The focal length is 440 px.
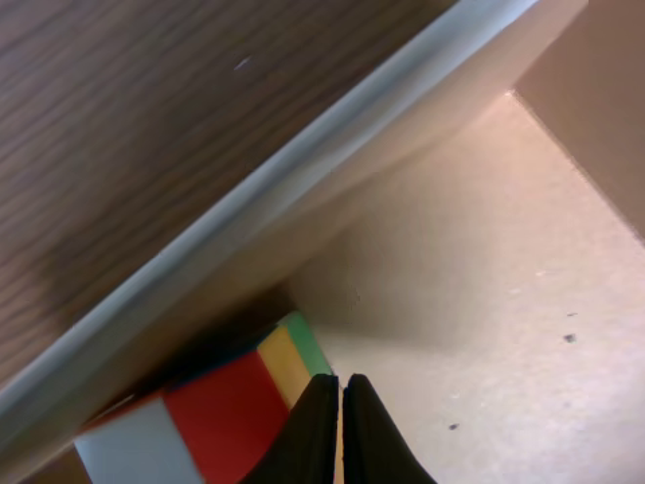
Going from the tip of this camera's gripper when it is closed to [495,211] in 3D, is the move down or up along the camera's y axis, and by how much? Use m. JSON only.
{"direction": "up", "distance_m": 0.043}

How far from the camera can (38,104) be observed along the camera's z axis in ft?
0.514

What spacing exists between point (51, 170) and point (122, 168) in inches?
1.06

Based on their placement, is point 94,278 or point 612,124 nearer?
point 612,124

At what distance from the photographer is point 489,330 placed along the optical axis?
13.7 centimetres

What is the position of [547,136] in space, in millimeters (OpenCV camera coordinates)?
(70, -33, 134)

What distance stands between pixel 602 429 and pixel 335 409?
10.5 cm

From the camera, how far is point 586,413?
13.3cm

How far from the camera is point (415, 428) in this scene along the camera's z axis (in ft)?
0.460

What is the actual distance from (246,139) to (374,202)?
1.88 inches

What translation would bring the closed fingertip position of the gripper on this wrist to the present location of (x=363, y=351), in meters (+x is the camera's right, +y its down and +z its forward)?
(0.012, 0.002, 0.047)

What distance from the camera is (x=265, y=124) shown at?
0.479 ft

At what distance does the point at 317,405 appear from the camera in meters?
0.078

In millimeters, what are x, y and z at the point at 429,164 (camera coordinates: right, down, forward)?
(34, -25, 139)

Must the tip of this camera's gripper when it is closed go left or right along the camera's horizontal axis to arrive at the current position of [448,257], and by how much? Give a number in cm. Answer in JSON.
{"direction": "right", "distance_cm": 3.9}

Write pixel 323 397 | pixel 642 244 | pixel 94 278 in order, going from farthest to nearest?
pixel 94 278
pixel 642 244
pixel 323 397

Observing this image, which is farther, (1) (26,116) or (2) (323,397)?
(1) (26,116)

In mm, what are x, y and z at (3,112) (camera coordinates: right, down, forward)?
(-115, -47, 158)

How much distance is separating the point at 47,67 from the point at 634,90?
0.197 meters

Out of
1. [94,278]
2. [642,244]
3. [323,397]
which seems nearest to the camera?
[323,397]

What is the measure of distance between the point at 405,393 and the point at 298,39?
12.1cm

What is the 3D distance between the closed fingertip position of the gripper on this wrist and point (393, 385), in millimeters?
52

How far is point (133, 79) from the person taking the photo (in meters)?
0.152

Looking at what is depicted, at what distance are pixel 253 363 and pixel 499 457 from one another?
0.091 metres

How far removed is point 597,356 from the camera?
0.436ft

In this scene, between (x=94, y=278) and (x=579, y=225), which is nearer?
(x=579, y=225)

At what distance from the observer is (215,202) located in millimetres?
148
